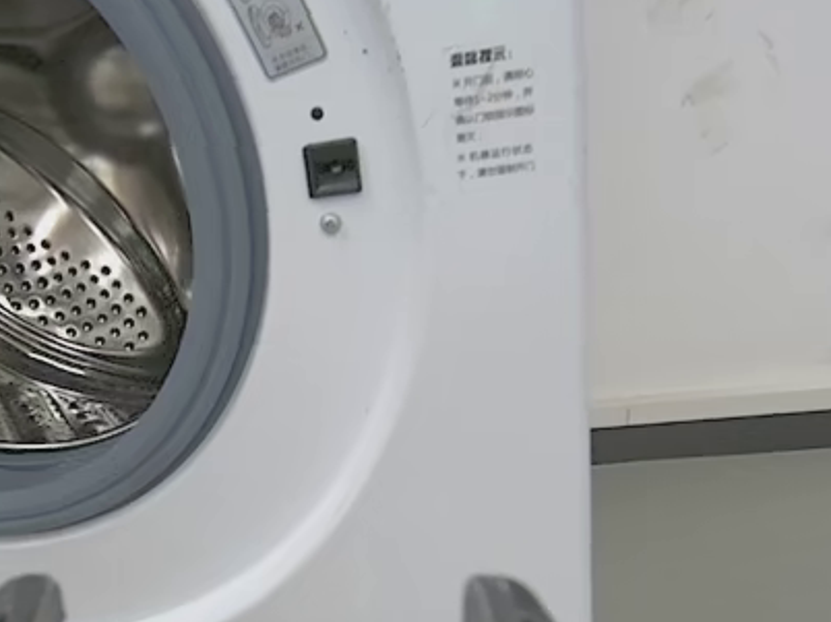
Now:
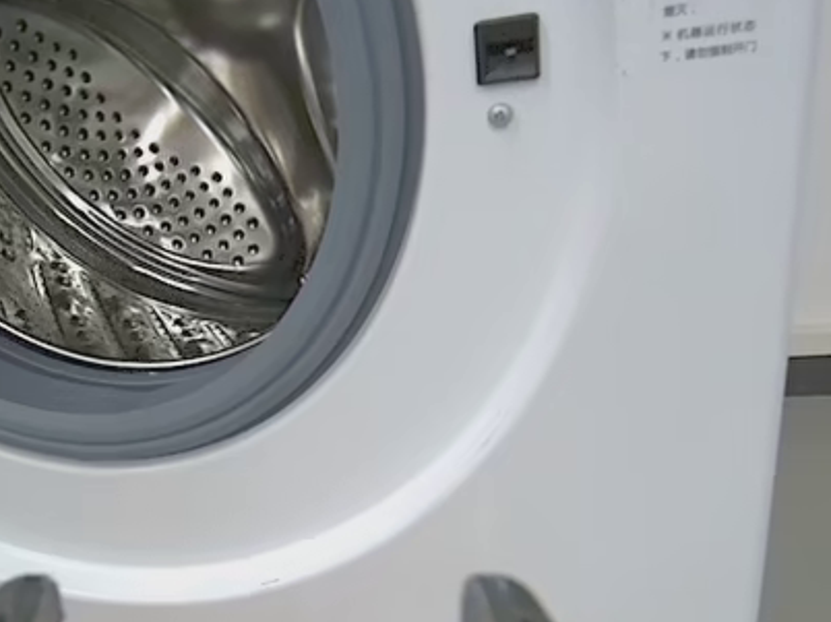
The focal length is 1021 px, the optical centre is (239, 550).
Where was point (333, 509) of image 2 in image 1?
[211, 574]
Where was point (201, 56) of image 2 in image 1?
[86, 161]
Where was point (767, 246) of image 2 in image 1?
[563, 331]
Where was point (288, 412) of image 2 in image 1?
[167, 483]
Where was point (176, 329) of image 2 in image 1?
[71, 412]
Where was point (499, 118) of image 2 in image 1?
[330, 226]
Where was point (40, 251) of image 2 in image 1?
out of view
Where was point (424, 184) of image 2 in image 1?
[272, 282]
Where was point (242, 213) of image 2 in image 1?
[132, 303]
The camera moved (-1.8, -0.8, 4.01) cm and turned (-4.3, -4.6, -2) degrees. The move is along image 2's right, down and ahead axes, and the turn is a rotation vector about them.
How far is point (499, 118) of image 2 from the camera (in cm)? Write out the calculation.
Same point in image 1: (330, 226)
Lens distortion: small
Without the rotation = (330, 226) rotated by (4.3, 4.6, 2) degrees = (430, 140)
Parallax in x = 430 − 499 = -69 px
Pixels from centre = 430 − 239 = 191 px
Depth = (focal length × move right − pixels from centre × move ahead) / parallax = (1021 × (-1.8) − 191 × 4.01) / (-69) = (-1837.8 − 765.91) / (-69) = -2603.71 / (-69) = 37.7 cm
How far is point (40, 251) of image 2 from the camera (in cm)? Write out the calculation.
Same point in image 1: out of view, so can't triangulate
Depth ≈ 78.8 cm
